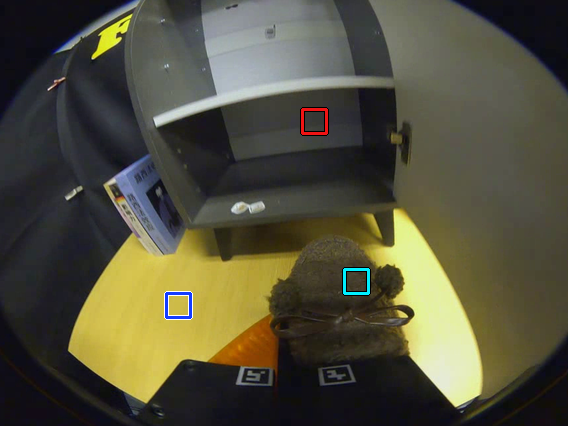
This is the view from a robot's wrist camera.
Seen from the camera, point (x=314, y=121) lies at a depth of 0.48 m.
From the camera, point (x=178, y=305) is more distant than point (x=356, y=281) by 0.22 m.
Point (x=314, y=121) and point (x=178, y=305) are 0.55 m apart.
